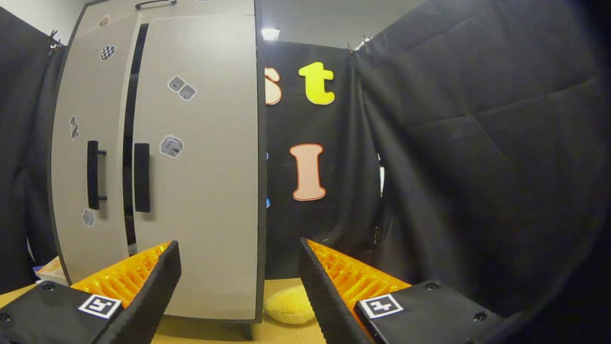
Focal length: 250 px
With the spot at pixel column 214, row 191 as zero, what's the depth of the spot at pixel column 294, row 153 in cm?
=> 77.0
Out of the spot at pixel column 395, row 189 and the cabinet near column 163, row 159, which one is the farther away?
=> spot at pixel column 395, row 189
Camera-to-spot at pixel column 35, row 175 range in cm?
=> 59.8
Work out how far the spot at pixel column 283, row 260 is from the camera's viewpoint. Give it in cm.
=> 118.7
